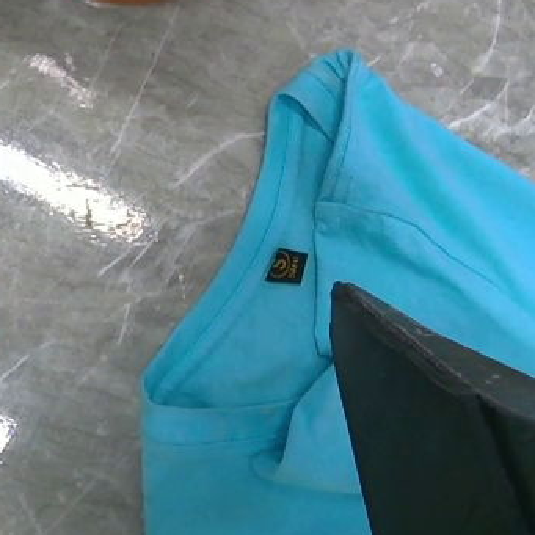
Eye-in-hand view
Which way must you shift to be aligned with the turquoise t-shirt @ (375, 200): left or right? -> right
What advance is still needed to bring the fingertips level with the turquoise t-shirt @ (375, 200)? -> about 0.118 meters
